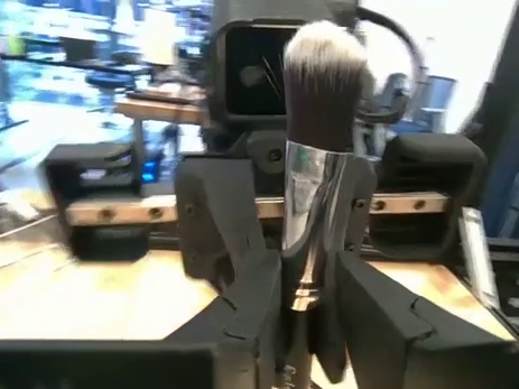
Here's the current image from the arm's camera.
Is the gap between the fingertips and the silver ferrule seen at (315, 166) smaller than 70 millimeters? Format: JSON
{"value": true}
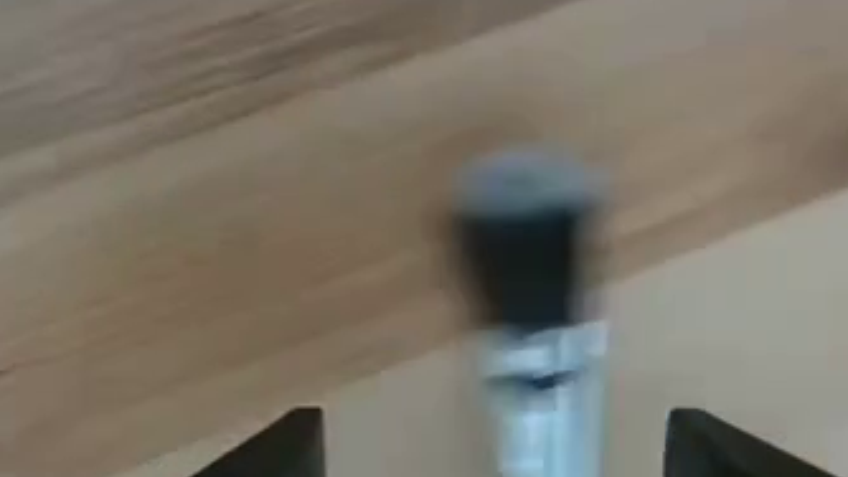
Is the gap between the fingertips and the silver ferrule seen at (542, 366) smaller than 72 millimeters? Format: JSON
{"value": true}
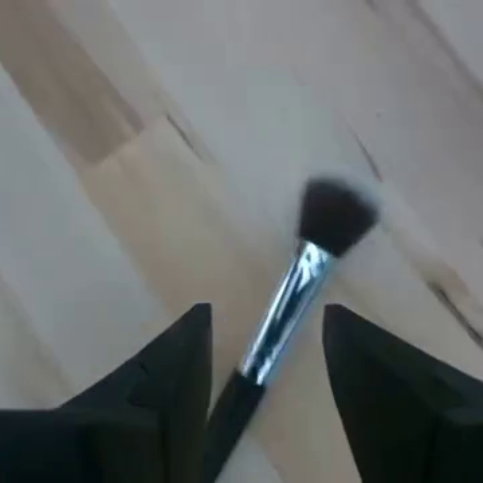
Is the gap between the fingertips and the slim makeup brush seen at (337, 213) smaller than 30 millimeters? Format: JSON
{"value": false}
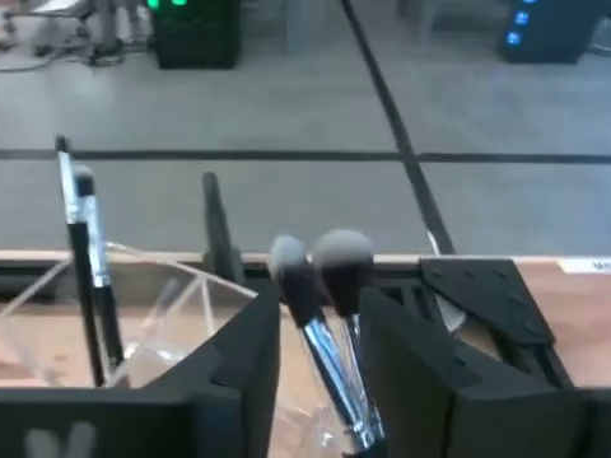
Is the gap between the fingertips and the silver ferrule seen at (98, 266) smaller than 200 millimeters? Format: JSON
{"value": true}
